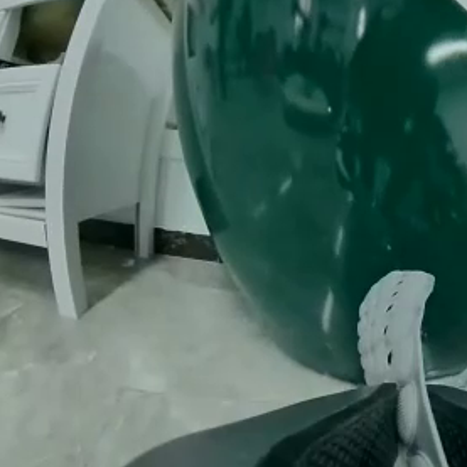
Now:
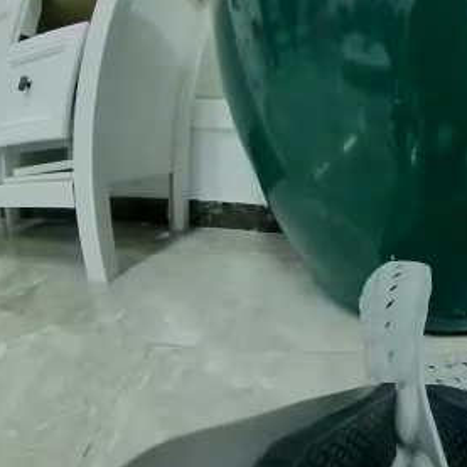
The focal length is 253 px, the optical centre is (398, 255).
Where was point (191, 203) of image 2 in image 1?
[156, 231]
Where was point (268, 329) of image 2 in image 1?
[224, 377]
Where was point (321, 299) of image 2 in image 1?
[271, 346]
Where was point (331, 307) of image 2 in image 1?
[280, 356]
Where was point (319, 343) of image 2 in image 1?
[268, 392]
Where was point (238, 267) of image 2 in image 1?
[199, 306]
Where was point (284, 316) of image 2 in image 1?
[238, 363]
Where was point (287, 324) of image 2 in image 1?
[241, 372]
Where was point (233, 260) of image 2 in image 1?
[194, 298]
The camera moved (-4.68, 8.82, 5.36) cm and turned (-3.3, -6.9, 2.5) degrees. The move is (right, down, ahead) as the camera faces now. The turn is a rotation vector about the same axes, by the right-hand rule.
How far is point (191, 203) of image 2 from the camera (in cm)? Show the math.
Same point in image 1: (156, 231)
Lens distortion: too large to triangulate
Estimated depth ≈ 72.9 cm
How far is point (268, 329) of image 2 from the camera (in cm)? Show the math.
Same point in image 1: (224, 377)
Lens distortion: too large to triangulate
Estimated depth ≈ 36.6 cm
